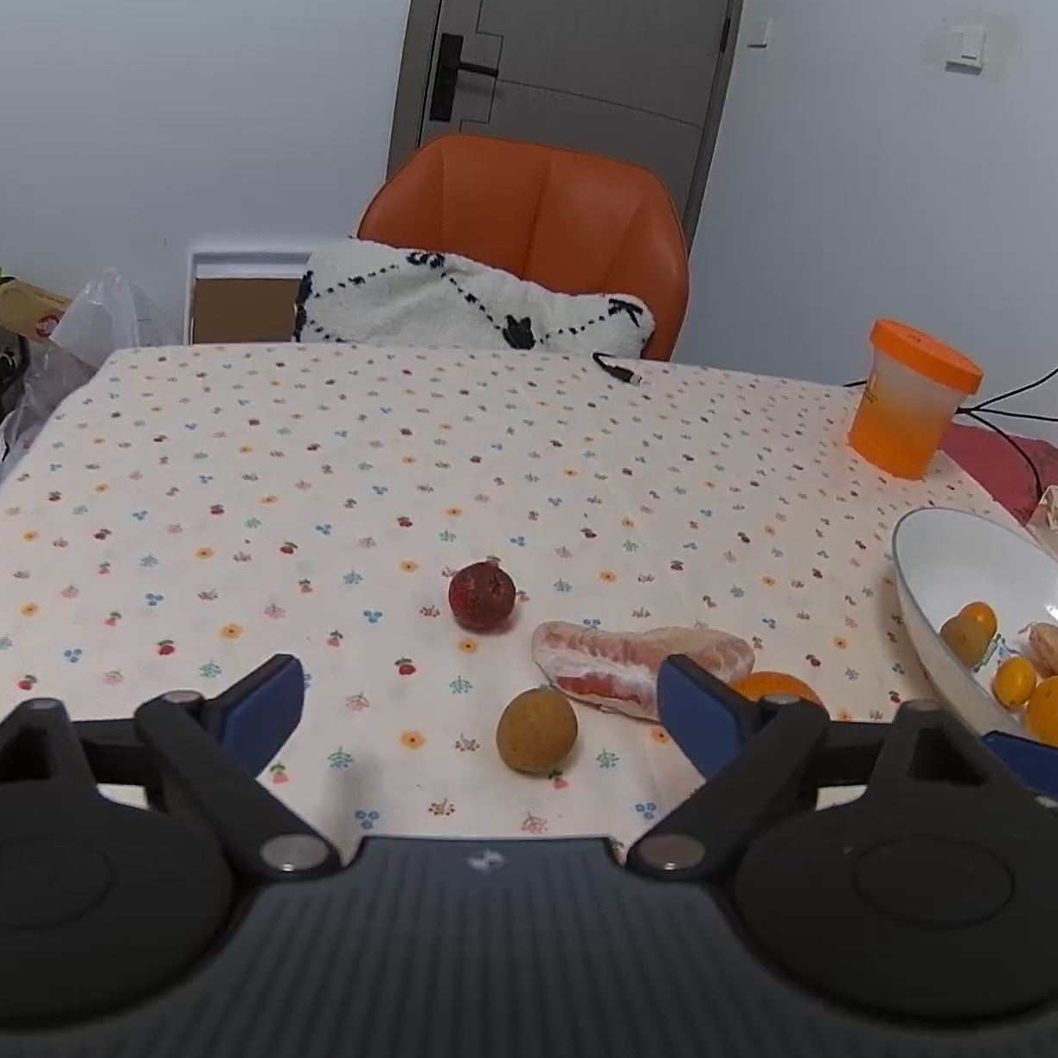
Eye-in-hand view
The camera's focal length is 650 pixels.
<question>Judging by the image, how wide do you think the dark red fruit at pixel [483, 591] is? Reply in plain English.</question>
<answer>Best guess: 2.5cm.</answer>
<question>When you look at this picture and think about how far things are from the camera, which would you say is nearer, the round yellow-brown fruit at pixel [535, 735] or the dark red fruit at pixel [483, 591]? Reply in plain English.</question>
<answer>It looks like the round yellow-brown fruit is nearer.</answer>
